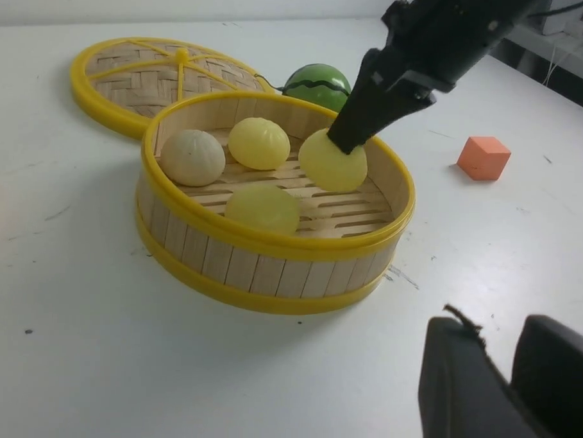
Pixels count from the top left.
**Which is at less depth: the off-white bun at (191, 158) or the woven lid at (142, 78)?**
The off-white bun.

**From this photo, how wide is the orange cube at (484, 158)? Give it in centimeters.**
5 cm.

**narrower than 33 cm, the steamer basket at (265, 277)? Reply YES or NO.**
YES.

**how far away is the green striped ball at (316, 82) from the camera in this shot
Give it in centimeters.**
57 cm.

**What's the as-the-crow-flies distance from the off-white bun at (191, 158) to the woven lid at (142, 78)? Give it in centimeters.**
18 cm.

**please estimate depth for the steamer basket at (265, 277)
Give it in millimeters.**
388 mm.

